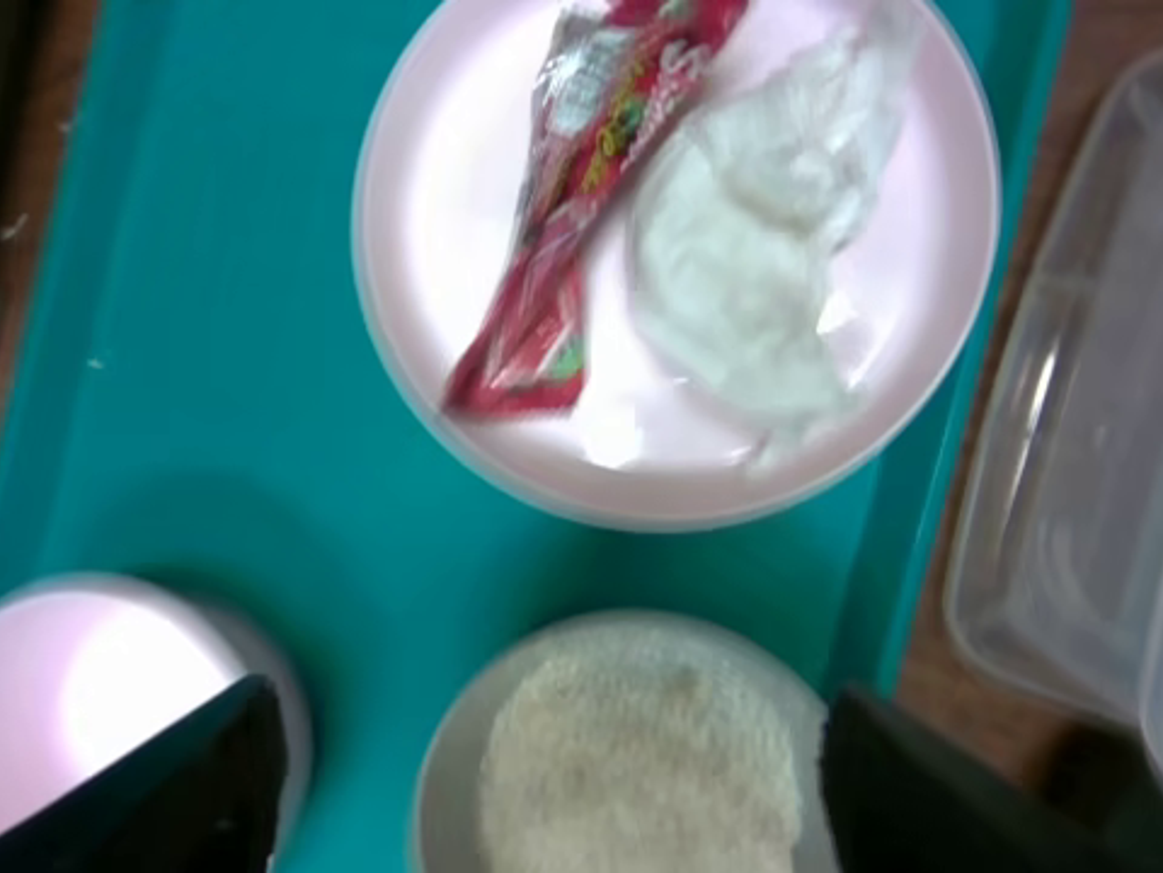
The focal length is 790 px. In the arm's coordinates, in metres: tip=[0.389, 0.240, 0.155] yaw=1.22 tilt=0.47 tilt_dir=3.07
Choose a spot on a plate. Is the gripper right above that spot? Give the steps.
Plate: pixel (636, 464)
Where the gripper would land: (620, 556)
Offset right in the picture ≈ 0.005 m
Offset up in the picture ≈ 0.029 m
Picture right, in the arm's axes = (cos(yaw), sin(yaw)) = (cos(1.22), sin(1.22)) = (0.344, 0.939)
Picture up, in the arm's axes = (-sin(yaw), cos(yaw)) = (-0.939, 0.344)
Move = offset right × picture right + offset up × picture up = 0.005 × (0.344, 0.939) + 0.029 × (-0.939, 0.344) = (-0.026, 0.015) m
New position = tip + move = (0.389, 0.240) + (-0.026, 0.015) = (0.363, 0.255) m
Distance to move = √((-0.026)² + 0.015²) = 0.030 m
Lined up (within 0.02 m)? 0.030 ≥ 0.02, so no
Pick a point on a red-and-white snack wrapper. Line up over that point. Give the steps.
Red-and-white snack wrapper: pixel (623, 71)
Where the gripper would land: (620, 556)
Offset right in the picture ≈ 0.002 m
Offset up in the picture ≈ 0.136 m
Picture right, in the arm's axes = (cos(yaw), sin(yaw)) = (cos(1.22), sin(1.22)) = (0.344, 0.939)
Picture up, in the arm's axes = (-sin(yaw), cos(yaw)) = (-0.939, 0.344)
Move = offset right × picture right + offset up × picture up = 0.002 × (0.344, 0.939) + 0.136 × (-0.939, 0.344) = (-0.127, 0.049) m
New position = tip + move = (0.389, 0.240) + (-0.127, 0.049) = (0.262, 0.289) m
Distance to move = √((-0.127)² + 0.049²) = 0.136 m
Already lined up (within 0.02 m)? 0.136 ≥ 0.02, so no
